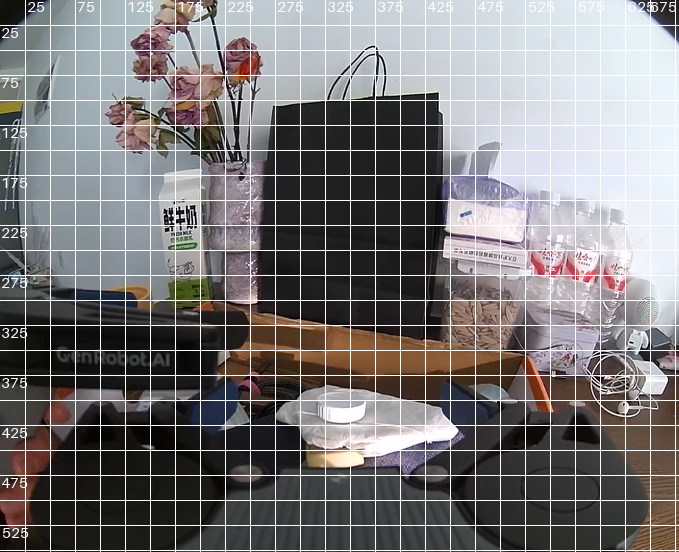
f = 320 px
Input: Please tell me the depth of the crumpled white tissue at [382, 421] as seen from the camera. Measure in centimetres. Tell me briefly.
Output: About 17.2 cm.
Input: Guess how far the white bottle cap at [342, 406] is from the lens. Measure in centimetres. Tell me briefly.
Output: About 18.0 cm from the camera.
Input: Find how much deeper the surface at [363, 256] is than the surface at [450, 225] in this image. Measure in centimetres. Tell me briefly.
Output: Something like 8.0 cm.
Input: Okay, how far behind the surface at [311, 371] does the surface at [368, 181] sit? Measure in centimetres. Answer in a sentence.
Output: That's about 6.5 cm.
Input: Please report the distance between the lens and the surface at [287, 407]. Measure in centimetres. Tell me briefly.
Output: Roughly 20.2 cm.
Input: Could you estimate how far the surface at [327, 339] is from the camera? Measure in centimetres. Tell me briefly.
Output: Roughly 29.6 cm from the viewpoint.
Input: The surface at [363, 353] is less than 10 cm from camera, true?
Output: No.
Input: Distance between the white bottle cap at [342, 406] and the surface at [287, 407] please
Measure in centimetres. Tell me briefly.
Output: 4.4 cm
